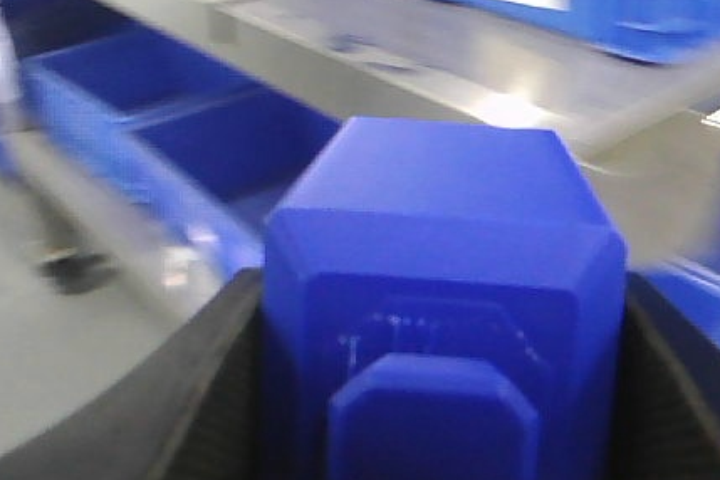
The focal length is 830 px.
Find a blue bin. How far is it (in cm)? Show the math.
Location: (445, 289)
Edges: (266, 332), (616, 343)
Span in pixels = √((616 − 266)² + (343 − 332)²) = 350 px
True span ≈ 4.3 cm
Depth = focal length × true span / span in pixels = 830 × 4.3 / 350 = 10.2 cm
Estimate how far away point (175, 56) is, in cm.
186.5
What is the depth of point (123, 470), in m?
0.069
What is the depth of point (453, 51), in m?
0.689
